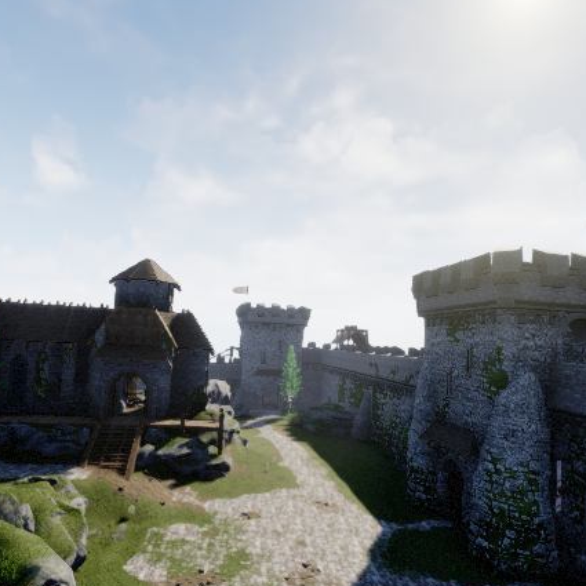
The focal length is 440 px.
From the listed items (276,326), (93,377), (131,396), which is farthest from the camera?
(276,326)

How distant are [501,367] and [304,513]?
15142mm

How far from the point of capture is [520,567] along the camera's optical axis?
2200 centimetres

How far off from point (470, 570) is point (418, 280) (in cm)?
1978

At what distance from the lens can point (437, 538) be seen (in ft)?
84.1

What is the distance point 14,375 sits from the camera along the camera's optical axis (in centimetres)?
3720

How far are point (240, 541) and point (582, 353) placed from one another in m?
23.3

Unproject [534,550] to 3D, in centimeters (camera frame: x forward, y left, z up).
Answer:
(2211, -1253, -1349)

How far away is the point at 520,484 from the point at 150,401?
26911mm

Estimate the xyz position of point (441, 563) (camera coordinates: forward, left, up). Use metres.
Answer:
(22.67, -7.94, -14.51)

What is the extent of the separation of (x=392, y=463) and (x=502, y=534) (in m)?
20.1

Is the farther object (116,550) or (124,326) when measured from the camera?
(124,326)

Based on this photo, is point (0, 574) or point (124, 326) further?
point (124, 326)

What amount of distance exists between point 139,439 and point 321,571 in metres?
16.9

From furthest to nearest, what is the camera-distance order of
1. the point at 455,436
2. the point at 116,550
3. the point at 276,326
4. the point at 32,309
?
the point at 276,326 → the point at 32,309 → the point at 455,436 → the point at 116,550

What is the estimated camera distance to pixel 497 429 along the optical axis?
79.9 feet

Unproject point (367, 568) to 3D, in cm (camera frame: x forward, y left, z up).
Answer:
(2117, -371, -1383)

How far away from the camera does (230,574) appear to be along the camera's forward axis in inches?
779

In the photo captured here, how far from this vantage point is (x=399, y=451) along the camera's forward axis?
130 feet

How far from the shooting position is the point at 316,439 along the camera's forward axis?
5042cm

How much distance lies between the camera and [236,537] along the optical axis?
77.7 ft

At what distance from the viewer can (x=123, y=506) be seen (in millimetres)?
25404

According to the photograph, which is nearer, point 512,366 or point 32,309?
point 512,366
